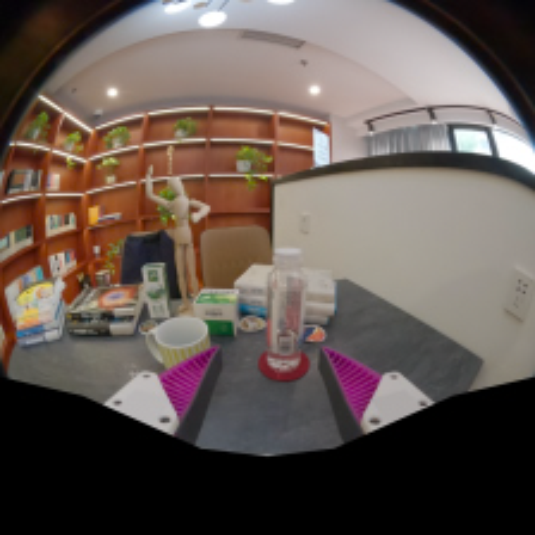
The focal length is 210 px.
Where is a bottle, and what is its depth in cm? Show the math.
Location: (287, 283)
Edge pixels: (268, 310), (304, 310)
Size in the image = 304 - 268 = 36 px
Real size ≈ 4.9 cm
Depth = focal length × real size / size in the image = 210 × 4.9 / 36 = 28.6 cm
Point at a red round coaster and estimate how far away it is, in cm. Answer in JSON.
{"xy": [304, 366], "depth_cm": 31.3}
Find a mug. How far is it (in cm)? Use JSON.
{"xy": [173, 340], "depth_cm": 27.6}
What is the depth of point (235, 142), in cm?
208.9
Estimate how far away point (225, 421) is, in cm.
20.8
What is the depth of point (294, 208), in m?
1.072
